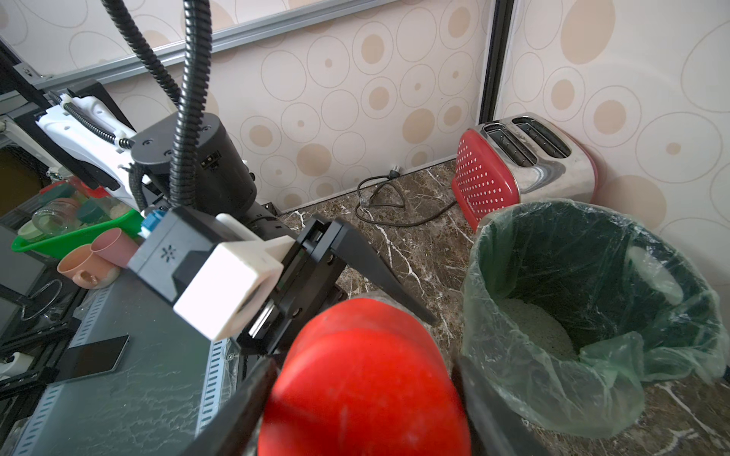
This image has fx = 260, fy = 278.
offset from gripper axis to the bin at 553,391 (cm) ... 15.0 to the right / 11.2 down
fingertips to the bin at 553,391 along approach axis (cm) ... 6.5
